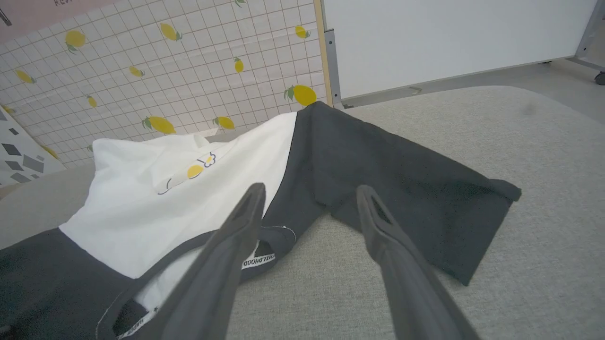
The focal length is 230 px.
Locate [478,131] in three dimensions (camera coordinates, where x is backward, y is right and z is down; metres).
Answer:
(-0.286, 0.220, -0.047)

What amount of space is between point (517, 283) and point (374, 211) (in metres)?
0.149

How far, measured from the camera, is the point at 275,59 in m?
0.797

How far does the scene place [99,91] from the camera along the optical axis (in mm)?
840

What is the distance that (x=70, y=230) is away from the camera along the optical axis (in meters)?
0.276

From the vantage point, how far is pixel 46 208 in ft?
1.147

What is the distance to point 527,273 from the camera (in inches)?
6.13

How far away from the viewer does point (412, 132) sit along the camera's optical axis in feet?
1.001

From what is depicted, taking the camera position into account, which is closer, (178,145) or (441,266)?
(441,266)

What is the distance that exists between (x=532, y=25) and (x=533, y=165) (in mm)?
1137

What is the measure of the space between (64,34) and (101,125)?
34.2 cm

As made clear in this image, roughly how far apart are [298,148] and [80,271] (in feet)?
0.871

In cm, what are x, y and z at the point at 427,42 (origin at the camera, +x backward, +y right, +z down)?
(-93.8, 51.5, -51.9)

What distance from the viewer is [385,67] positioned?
1.001 meters

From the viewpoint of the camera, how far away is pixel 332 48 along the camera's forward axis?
0.924 m

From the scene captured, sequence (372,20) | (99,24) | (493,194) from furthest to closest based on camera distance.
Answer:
(372,20)
(99,24)
(493,194)

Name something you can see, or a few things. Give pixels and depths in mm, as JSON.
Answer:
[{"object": "garment", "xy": [142, 203], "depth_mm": 261}]
